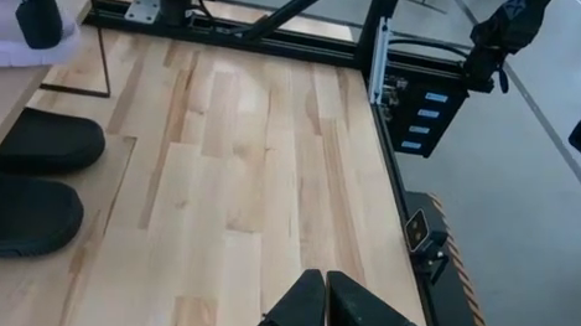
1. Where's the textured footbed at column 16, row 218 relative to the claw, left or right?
Left
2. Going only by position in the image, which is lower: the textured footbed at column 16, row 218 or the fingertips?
The fingertips
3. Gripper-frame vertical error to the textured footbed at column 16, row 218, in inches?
3.4 inches down
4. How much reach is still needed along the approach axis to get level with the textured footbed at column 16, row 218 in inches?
Approximately 11.3 inches
